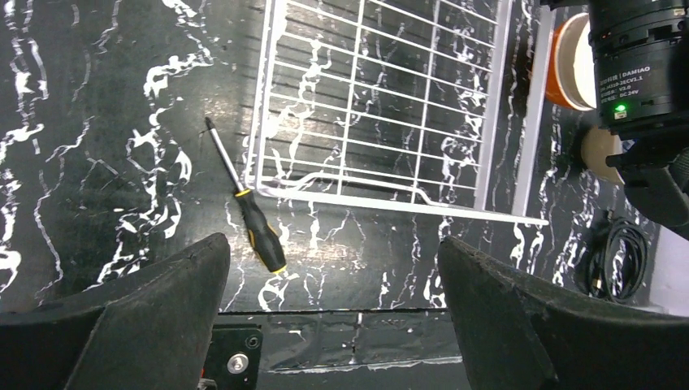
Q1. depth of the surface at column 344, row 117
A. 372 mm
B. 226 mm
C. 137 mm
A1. A

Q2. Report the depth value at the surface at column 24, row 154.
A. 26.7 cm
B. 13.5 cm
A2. A

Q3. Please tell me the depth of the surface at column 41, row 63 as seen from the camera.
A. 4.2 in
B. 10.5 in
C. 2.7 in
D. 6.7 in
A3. B

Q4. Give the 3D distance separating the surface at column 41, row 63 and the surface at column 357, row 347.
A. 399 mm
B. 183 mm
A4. A

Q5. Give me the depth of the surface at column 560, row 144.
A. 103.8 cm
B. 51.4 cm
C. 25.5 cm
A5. B

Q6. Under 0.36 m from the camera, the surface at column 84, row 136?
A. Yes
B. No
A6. A

